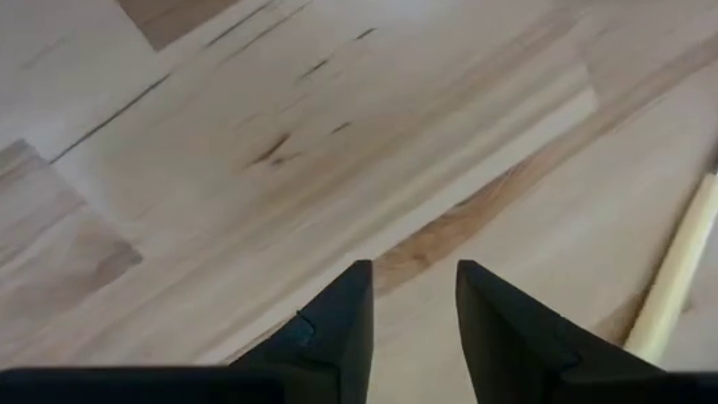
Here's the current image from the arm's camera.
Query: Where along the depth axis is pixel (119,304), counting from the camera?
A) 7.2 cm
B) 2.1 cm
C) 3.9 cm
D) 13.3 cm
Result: D
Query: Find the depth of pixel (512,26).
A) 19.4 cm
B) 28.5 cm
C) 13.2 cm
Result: C
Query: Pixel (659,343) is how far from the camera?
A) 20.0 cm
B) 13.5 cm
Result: A
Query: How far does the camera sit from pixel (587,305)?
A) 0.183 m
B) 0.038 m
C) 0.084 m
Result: A
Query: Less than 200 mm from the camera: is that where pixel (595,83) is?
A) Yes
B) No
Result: A
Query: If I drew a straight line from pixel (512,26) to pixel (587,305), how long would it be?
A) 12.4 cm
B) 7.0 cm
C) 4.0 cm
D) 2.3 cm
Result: A
